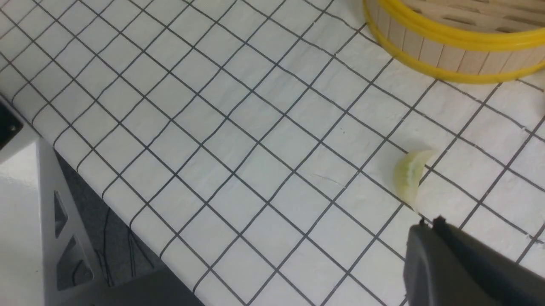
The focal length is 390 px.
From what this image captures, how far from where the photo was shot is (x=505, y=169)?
33.7 cm

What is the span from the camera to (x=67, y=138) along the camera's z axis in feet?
1.46

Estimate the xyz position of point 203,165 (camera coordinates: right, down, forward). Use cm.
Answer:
(-7.9, 0.5, 39.7)

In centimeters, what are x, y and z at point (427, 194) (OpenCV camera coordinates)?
(13.0, 3.1, 34.3)

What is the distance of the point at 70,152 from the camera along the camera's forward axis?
43.8 centimetres

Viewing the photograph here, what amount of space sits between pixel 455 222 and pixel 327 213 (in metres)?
0.11

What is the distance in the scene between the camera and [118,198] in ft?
1.33

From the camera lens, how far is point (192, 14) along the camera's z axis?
0.47m

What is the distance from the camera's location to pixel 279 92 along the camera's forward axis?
0.41 metres

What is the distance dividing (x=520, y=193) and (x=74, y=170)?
474 mm

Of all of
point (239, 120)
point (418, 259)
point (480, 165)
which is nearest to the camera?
point (418, 259)

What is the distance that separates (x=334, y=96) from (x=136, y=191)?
227mm

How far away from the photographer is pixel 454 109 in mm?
364

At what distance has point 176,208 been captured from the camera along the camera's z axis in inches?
15.24

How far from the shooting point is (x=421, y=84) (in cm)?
37.9

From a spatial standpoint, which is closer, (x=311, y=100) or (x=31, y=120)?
(x=311, y=100)

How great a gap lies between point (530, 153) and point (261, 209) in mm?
243

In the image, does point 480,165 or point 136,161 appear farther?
point 136,161

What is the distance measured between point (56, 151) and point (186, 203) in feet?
0.61

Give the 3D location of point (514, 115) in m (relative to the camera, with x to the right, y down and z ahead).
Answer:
(0.211, -0.040, 0.350)

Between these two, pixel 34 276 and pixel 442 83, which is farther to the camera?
pixel 34 276

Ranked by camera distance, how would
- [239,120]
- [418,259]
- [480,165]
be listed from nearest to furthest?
[418,259], [480,165], [239,120]

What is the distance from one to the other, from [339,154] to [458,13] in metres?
0.17
